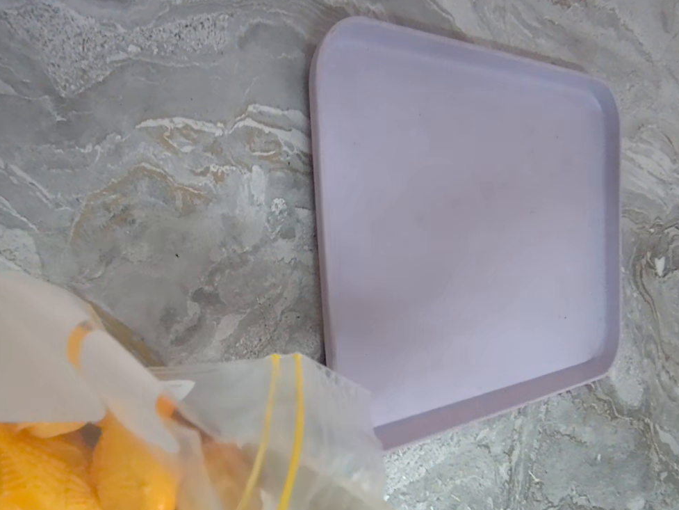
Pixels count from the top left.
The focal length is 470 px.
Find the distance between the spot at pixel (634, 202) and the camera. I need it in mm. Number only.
482
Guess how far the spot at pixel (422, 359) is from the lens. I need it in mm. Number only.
299
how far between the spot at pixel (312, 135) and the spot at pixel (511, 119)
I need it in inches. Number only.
6.7
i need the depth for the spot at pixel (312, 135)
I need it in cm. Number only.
25.3
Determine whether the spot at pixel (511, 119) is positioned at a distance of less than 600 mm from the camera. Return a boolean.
true
